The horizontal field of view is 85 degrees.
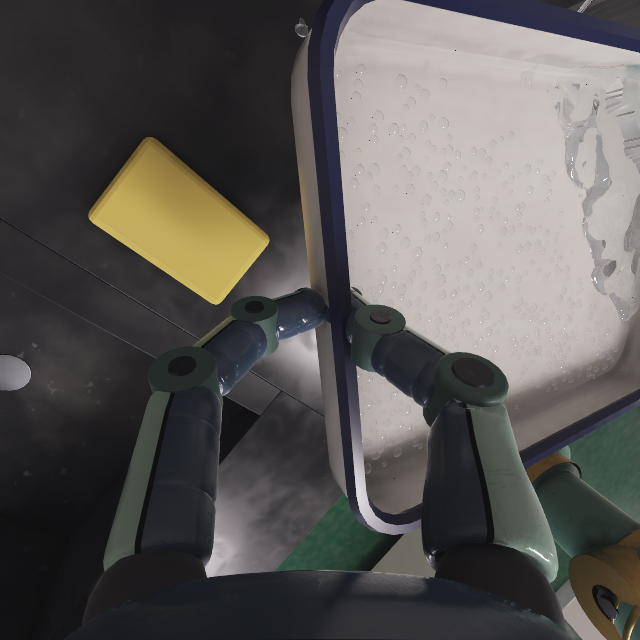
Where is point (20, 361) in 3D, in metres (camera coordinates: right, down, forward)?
(-0.356, 0.049, 0.411)

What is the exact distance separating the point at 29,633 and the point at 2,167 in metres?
0.502

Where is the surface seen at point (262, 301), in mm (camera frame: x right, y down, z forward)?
(-13, -4, 81)

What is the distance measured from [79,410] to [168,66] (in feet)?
1.409

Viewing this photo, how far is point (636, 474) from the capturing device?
2336 mm

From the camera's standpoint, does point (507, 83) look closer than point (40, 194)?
Yes

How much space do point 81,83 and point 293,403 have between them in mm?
264

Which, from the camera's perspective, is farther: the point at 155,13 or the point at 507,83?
the point at 155,13

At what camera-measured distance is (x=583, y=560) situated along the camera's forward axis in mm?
414

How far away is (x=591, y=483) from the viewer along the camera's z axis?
2190 mm

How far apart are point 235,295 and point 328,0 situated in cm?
21.1

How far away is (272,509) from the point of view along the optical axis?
347mm

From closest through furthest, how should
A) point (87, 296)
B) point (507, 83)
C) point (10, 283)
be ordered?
1. point (507, 83)
2. point (87, 296)
3. point (10, 283)

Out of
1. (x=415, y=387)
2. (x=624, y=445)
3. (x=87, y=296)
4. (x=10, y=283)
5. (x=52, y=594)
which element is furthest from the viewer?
(x=624, y=445)

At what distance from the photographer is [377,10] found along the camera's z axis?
7.9 centimetres

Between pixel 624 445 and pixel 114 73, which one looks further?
pixel 624 445

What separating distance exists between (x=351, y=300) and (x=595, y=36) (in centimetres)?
10.9

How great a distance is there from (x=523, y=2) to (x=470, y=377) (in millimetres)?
95

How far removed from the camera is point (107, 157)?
0.691 ft

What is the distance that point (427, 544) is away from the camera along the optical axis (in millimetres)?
45

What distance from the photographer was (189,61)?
0.207m

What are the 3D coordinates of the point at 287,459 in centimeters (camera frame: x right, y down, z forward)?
(-3.1, 13.4, 33.2)

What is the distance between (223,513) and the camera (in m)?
0.330
